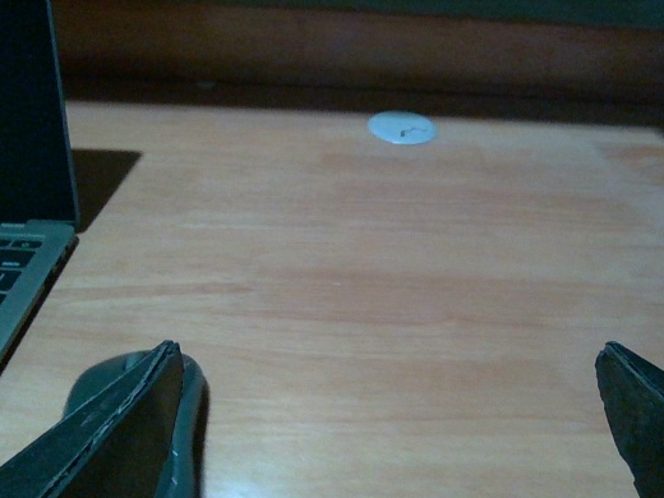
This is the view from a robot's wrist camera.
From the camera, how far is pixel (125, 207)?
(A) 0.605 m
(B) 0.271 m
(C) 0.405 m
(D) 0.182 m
C

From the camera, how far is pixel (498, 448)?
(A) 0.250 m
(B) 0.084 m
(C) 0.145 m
A

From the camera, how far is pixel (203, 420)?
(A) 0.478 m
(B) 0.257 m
B

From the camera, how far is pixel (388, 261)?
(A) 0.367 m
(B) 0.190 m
A

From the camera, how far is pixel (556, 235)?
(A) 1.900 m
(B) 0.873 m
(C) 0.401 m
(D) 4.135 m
C

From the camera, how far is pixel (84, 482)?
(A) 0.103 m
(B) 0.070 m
B

